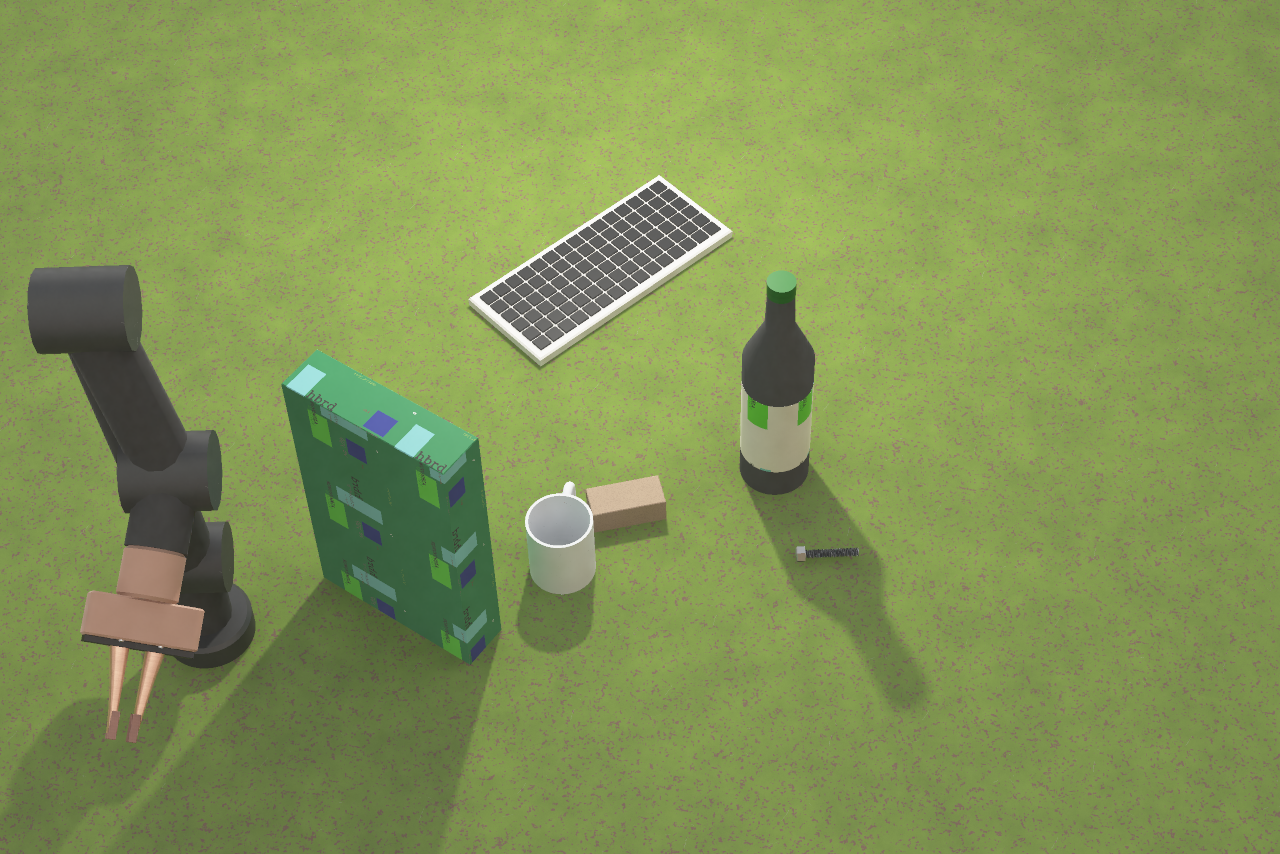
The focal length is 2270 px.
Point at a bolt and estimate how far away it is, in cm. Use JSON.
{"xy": [824, 552], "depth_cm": 241.9}
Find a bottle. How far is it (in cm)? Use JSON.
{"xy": [777, 395], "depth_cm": 235.3}
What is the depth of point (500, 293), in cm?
265.8
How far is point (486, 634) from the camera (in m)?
2.351
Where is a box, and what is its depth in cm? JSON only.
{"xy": [395, 504], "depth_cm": 220.5}
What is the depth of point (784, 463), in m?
2.442
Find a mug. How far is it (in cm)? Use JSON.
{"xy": [561, 542], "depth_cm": 244.4}
